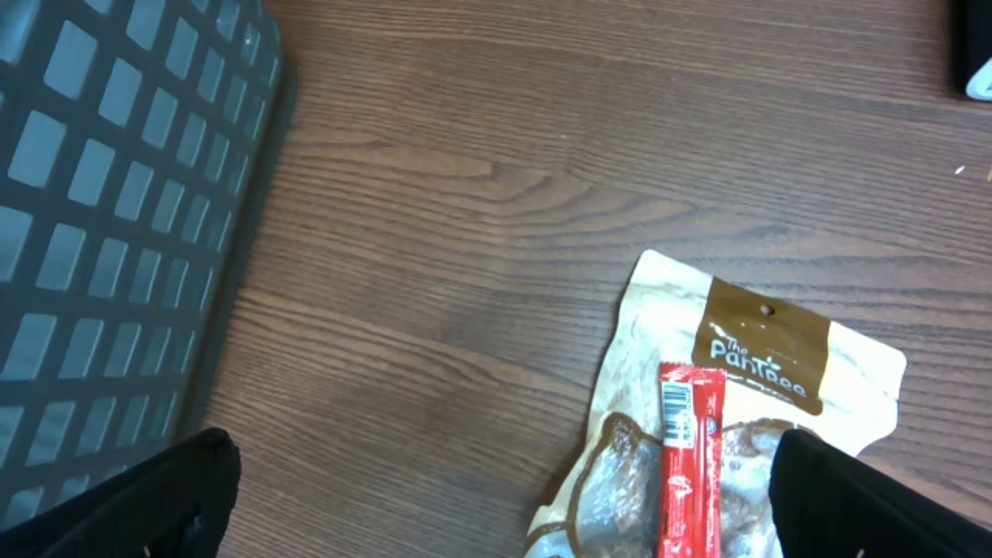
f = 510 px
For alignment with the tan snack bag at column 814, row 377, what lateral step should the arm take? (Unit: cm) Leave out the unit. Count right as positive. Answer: 17.1
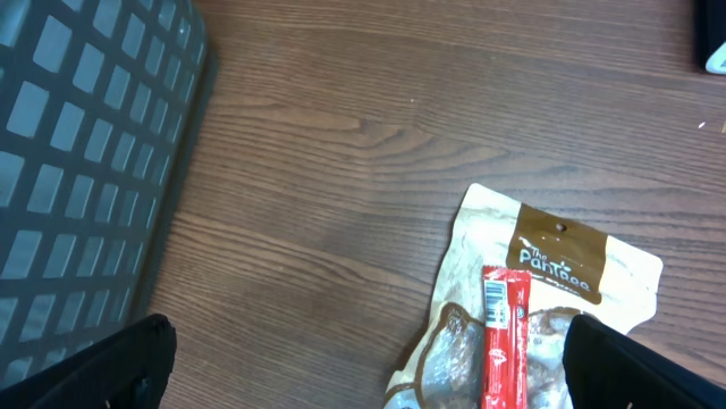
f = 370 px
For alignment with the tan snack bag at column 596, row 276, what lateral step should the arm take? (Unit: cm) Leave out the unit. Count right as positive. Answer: 17.1
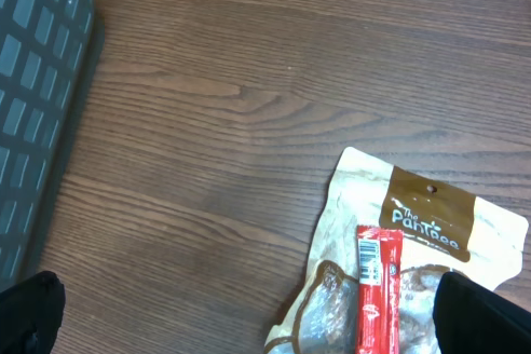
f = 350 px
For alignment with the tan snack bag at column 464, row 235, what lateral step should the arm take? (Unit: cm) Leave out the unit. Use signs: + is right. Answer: 17.1
